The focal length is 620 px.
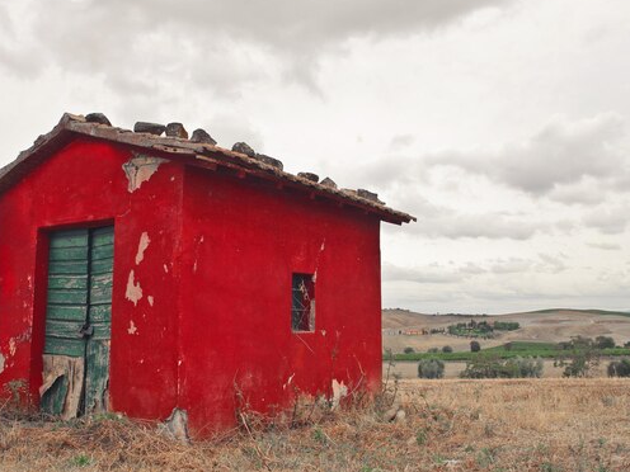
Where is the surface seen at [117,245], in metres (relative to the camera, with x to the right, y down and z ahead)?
(-2.57, 0.12, 7.94)

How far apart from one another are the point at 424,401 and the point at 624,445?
4.25 metres

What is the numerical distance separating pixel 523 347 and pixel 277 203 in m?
46.7

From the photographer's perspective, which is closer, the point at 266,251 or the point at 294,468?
the point at 294,468

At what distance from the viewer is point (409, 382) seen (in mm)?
20519

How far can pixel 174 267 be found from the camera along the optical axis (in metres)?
7.28

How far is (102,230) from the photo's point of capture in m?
8.49

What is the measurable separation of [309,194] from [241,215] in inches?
58.4

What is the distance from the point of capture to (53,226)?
884cm

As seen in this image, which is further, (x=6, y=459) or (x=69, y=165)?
(x=69, y=165)

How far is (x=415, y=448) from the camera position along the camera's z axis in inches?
307

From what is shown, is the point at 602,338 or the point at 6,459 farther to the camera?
the point at 602,338

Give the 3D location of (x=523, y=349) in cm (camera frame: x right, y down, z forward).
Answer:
(1597, 871, 4805)

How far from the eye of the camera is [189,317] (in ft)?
23.8

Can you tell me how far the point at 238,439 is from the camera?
7573 mm

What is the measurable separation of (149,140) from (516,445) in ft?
19.7

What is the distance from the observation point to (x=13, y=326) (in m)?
8.98

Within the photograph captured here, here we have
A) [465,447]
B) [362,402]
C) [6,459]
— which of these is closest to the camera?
[6,459]

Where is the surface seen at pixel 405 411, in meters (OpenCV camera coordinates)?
(1.49, 2.90, 10.23)

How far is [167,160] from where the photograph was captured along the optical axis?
24.9ft

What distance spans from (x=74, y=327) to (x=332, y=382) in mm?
3931

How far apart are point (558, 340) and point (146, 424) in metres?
57.3

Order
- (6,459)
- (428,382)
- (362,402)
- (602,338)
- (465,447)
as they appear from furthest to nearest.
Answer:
(602,338) → (428,382) → (362,402) → (465,447) → (6,459)
